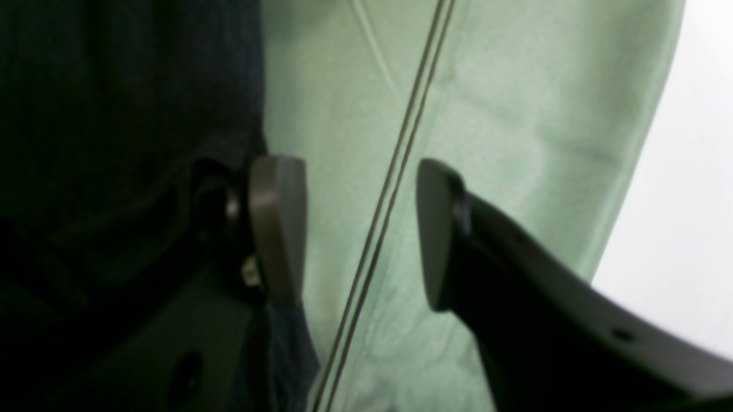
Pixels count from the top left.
[request] Does the camera see the spot at pixel (x=160, y=21) at a greater distance than the spot at pixel (x=565, y=220)?
A) No
B) Yes
[reply] A
[request] Does the camera see the spot at pixel (x=546, y=207) at a greater distance than the spot at pixel (x=675, y=191)?
A) Yes
B) No
[reply] B
[request] Does the camera see the spot at pixel (x=408, y=14) at a greater distance than the spot at pixel (x=595, y=88)?
A) No
B) Yes
[reply] A
[request] Camera-to-spot at pixel (x=436, y=41) range?
A) 31.0 inches
B) 15.2 inches
C) 7.4 inches
[reply] C
[request] Say how far the spot at pixel (x=408, y=14) is from the spot at pixel (x=436, y=41).
A) 3.8 inches
B) 1.7 inches
C) 0.8 inches
D) 0.4 inches
[reply] C
[request] Judging from the image, how far is the spot at pixel (x=565, y=220) from the spot at pixel (x=546, y=207)?
A) 0.8 inches
B) 1.7 inches
C) 3.7 inches
D) 8.0 inches
[reply] A
[request] dist the spot at pixel (x=675, y=191) to the spot at pixel (x=595, y=88)?
A) 6.0 inches
B) 3.1 inches
C) 11.6 inches
[reply] A
